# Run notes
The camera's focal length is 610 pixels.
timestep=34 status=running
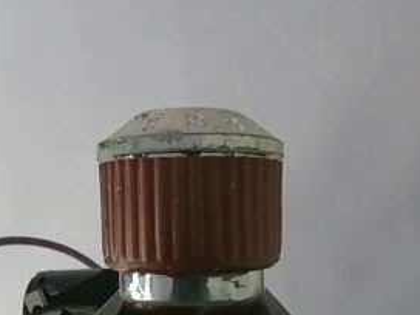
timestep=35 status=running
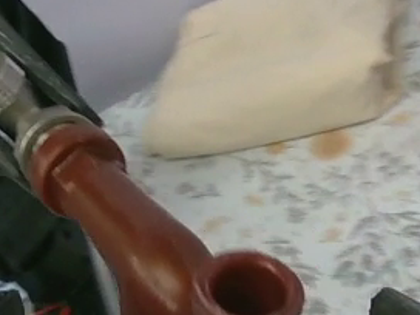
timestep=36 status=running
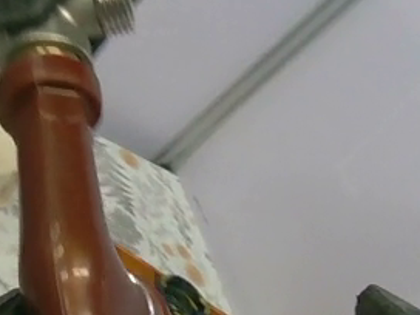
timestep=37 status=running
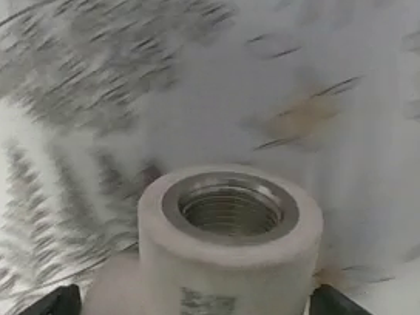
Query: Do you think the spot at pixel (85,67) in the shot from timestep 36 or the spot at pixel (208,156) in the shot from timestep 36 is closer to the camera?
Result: The spot at pixel (85,67) in the shot from timestep 36.
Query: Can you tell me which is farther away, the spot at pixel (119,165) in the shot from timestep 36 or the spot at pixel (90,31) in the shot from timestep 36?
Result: The spot at pixel (119,165) in the shot from timestep 36.
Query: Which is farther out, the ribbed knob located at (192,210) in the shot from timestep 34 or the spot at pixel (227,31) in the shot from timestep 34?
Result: The spot at pixel (227,31) in the shot from timestep 34.
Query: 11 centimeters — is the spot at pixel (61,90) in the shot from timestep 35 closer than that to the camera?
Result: No.
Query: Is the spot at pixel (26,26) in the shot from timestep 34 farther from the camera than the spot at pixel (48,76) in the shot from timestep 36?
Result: Yes.
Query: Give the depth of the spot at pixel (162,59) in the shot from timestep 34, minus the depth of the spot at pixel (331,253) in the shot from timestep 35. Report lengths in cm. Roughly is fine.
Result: 30 centimeters.
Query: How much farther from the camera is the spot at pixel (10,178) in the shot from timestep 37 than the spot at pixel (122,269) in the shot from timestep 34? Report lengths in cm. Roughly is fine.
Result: 5 centimeters.
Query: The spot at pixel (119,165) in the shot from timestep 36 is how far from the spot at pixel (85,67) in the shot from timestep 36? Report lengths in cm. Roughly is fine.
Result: 75 centimeters.
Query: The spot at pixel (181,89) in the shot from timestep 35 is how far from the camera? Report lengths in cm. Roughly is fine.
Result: 67 centimeters.
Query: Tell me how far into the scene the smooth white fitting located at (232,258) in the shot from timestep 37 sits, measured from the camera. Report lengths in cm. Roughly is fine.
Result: 11 centimeters.
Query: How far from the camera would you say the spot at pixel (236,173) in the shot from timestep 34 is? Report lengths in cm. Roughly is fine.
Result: 11 centimeters.
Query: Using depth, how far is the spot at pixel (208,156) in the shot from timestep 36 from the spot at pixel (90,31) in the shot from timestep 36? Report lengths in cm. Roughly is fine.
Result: 87 centimeters.
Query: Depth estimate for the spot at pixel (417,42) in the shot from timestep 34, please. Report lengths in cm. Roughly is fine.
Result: 74 centimeters.
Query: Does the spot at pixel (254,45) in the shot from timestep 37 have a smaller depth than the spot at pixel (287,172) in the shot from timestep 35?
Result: Yes.
